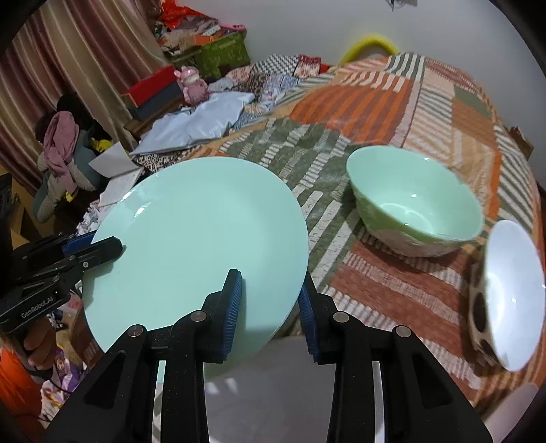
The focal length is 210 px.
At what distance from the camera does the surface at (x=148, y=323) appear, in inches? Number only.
4.3
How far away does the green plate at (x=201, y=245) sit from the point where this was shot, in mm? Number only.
145
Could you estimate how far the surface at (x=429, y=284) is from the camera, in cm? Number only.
13.7
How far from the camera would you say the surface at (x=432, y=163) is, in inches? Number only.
7.2
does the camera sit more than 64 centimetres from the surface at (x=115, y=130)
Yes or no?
yes
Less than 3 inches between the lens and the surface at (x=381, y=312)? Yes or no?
no
